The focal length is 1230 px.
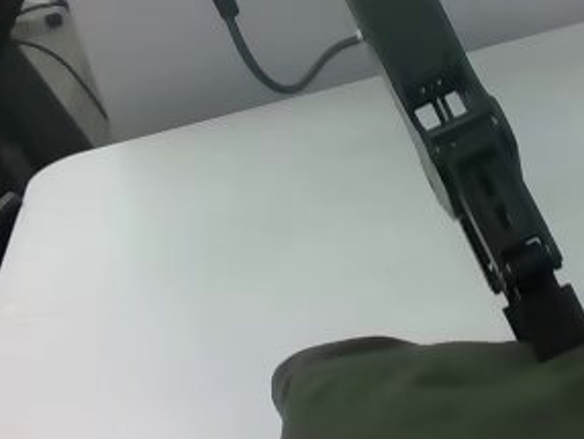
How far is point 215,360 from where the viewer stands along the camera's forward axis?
48.5 cm

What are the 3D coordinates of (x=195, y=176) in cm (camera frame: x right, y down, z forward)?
(-5.1, -2.2, 65.0)

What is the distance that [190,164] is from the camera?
66.5 centimetres

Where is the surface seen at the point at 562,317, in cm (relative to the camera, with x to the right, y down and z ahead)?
(9.1, 3.3, 41.0)

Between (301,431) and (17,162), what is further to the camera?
(17,162)

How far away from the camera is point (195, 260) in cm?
56.5

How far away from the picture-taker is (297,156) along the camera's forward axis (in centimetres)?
63.9

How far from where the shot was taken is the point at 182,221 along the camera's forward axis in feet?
1.980

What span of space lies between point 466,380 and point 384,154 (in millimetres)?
224

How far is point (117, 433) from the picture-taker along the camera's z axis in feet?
1.506

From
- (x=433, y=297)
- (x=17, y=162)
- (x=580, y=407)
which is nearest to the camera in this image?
(x=580, y=407)

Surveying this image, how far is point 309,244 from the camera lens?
0.552 metres

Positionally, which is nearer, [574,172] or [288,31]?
[574,172]

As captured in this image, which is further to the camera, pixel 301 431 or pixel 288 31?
pixel 288 31

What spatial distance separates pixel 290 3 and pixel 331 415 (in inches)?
14.29

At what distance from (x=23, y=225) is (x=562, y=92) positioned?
0.933ft

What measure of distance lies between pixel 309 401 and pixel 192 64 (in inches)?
13.91

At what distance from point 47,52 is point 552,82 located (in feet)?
3.820

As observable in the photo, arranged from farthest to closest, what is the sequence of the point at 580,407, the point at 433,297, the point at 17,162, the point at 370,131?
the point at 17,162, the point at 370,131, the point at 433,297, the point at 580,407

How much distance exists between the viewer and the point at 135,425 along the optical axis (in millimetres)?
460

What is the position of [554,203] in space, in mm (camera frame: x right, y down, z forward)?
(113, -7, 528)

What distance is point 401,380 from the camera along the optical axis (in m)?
0.416

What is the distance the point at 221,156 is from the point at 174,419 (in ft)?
0.765
